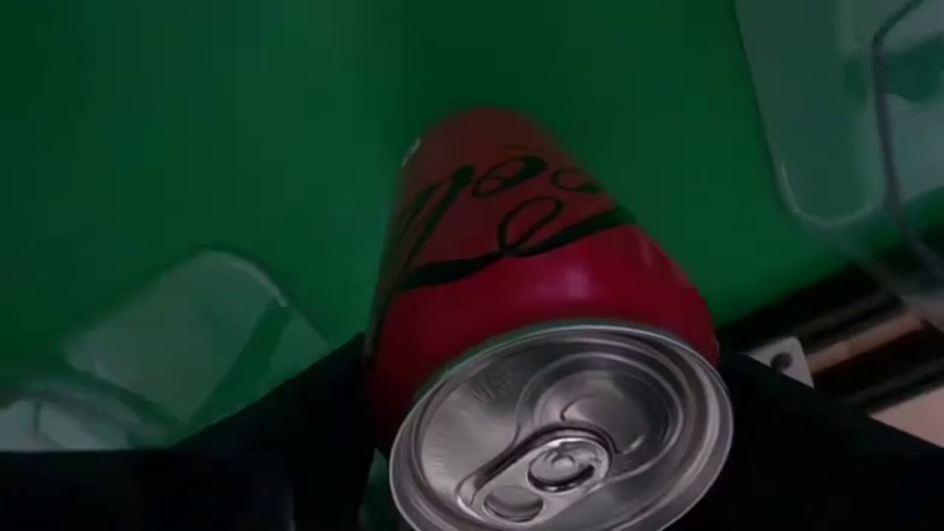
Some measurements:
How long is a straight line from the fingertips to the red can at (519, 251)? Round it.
Approximately 4 cm.
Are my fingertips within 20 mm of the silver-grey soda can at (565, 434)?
No.
